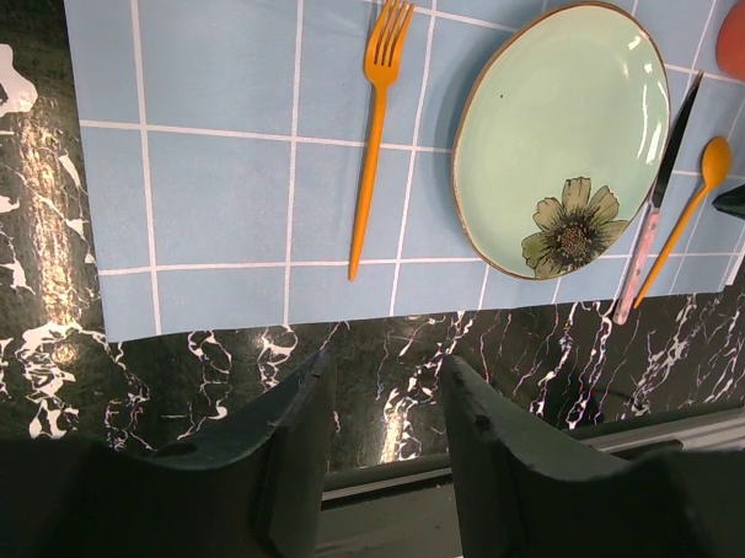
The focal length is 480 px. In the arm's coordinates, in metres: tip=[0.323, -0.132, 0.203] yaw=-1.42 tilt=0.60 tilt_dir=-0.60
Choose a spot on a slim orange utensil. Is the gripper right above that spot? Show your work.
Slim orange utensil: pixel (386, 42)
Going straight down, the gripper lands at: (266, 212)
Offset right in the picture ≈ 0.080 m
Offset up in the picture ≈ 0.098 m
Picture right, in the arm's axes = (cos(yaw), sin(yaw)) = (cos(-1.42), sin(-1.42)) = (0.150, -0.989)
Picture up, in the arm's axes = (-sin(yaw), cos(yaw)) = (0.989, 0.150)
Move = offset right × picture right + offset up × picture up = 0.080 × (0.150, -0.989) + 0.098 × (0.989, 0.150) = (0.109, -0.064) m
Target = tip + move = (0.323, -0.132) + (0.109, -0.064) = (0.432, -0.196) m
Distance to move = √(0.109² + (-0.064)²) = 0.126 m
Lined up (within 0.02 m)? 0.126 ≥ 0.02, so no
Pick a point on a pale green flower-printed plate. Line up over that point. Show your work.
Pale green flower-printed plate: pixel (561, 138)
Going straight down, the gripper lands at: (266, 212)
Offset right in the picture ≈ 0.223 m
Offset up in the picture ≈ 0.039 m
Picture right, in the arm's axes = (cos(yaw), sin(yaw)) = (cos(-1.42), sin(-1.42)) = (0.150, -0.989)
Picture up, in the arm's axes = (-sin(yaw), cos(yaw)) = (0.989, 0.150)
Move = offset right × picture right + offset up × picture up = 0.223 × (0.150, -0.989) + 0.039 × (0.989, 0.150) = (0.072, -0.215) m
Target = tip + move = (0.323, -0.132) + (0.072, -0.215) = (0.395, -0.347) m
Distance to move = √(0.072² + (-0.215)²) = 0.227 m
Lined up to begin with (within 0.02 m)? 0.227 ≥ 0.02, so no
